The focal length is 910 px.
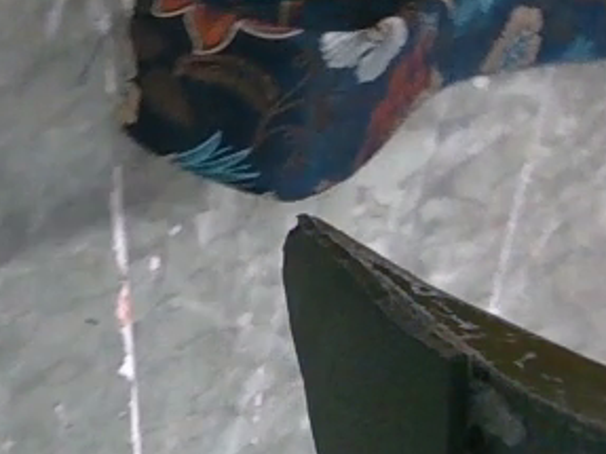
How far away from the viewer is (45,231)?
0.192 metres

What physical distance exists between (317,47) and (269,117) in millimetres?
15

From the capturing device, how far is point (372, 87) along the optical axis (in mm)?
173

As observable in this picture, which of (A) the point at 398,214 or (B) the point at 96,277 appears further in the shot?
(A) the point at 398,214

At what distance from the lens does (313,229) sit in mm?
140

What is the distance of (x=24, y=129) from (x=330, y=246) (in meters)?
0.084

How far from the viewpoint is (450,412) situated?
0.094 m

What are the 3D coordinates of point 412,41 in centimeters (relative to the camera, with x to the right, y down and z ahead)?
(2.0, -3.6, 18.4)

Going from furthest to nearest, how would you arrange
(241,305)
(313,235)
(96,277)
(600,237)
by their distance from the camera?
(600,237) → (241,305) → (96,277) → (313,235)

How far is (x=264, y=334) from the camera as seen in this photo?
23.8 centimetres

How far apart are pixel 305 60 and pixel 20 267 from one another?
7.8 centimetres

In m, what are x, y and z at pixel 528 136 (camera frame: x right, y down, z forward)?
(0.063, -0.027, 0.287)

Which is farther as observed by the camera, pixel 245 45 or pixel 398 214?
pixel 398 214

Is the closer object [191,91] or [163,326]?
[191,91]

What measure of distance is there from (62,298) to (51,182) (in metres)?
0.027

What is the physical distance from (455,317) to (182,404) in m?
0.131

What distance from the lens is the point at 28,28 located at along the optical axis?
180mm

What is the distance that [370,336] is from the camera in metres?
0.114

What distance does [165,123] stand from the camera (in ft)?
0.561

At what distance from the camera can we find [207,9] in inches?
6.27

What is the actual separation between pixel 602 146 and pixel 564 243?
33 millimetres

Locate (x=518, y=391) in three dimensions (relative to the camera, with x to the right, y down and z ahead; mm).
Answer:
(17, 14, 87)

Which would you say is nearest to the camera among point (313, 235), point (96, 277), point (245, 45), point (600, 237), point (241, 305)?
point (313, 235)
